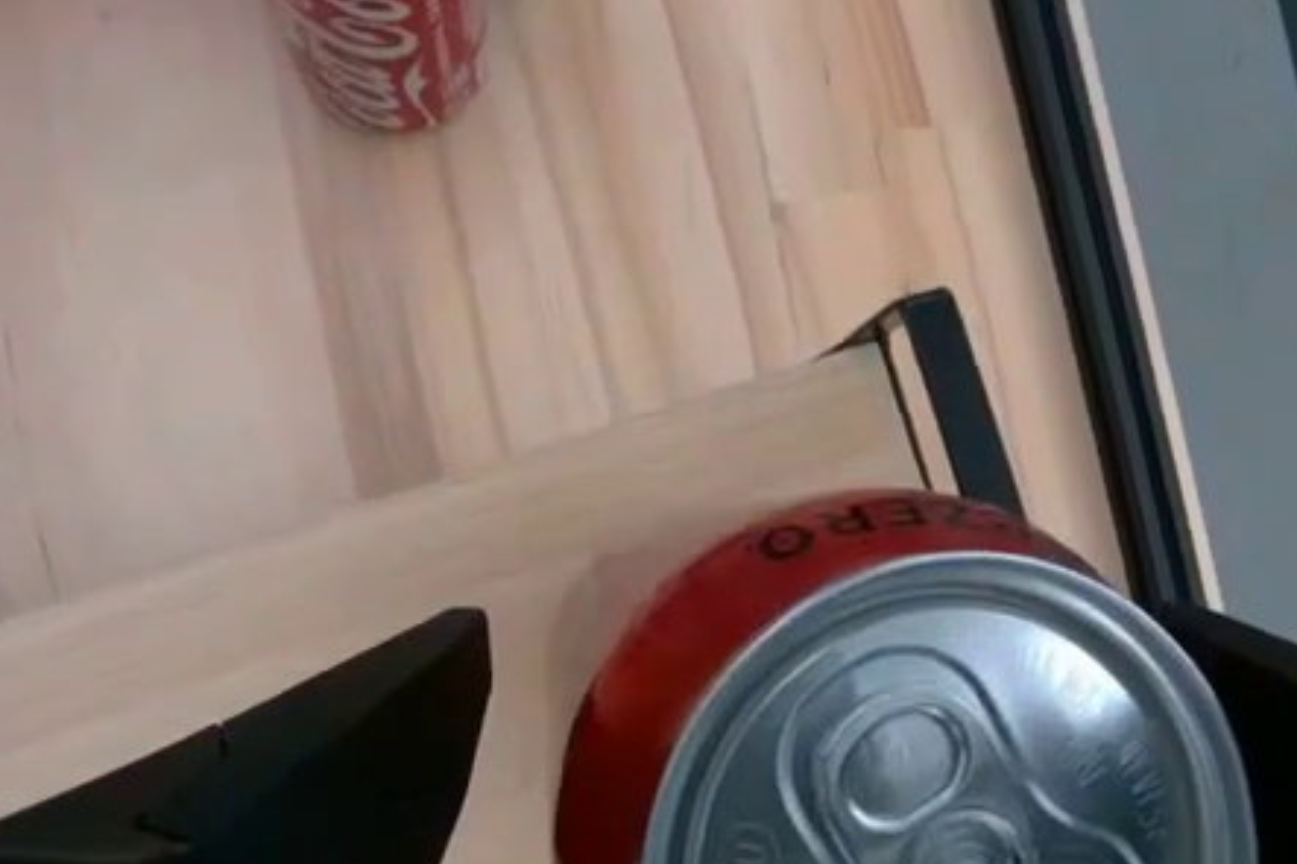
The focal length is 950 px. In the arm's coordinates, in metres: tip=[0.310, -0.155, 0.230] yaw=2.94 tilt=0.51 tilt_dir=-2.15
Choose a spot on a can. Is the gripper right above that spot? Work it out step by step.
Can: at (903, 803)
Where the gripper would land: (834, 641)
Error right in the image ≈ -0.003 m
Error up in the image ≈ -0.012 m
Image right, in the arm's axes = (cos(yaw), sin(yaw)) = (cos(2.94), sin(2.94)) = (-0.980, 0.200)
Image up, in the arm's axes = (-sin(yaw), cos(yaw)) = (-0.200, -0.980)
Move = error right · image right + error up · image up = -0.003 · (-0.980, 0.200) + (-0.012) · (-0.200, -0.980) = (0.005, 0.011) m
Target = tip + move = (0.310, -0.155) + (0.005, 0.011) = (0.315, -0.144) m
Length of the move = √(0.005² + 0.011²) = 0.012 m
Lined up (within 0.02 m)? 0.012 < 0.02, so yes
